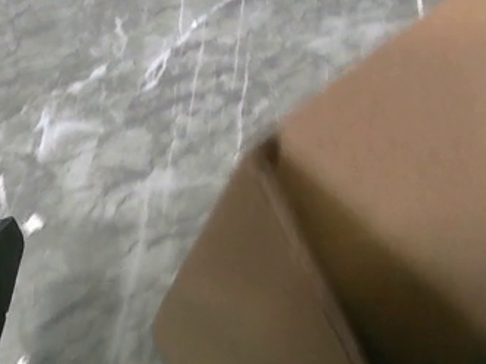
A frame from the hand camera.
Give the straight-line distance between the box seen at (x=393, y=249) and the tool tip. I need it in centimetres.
About 8.4 cm from the box seen at (x=393, y=249).
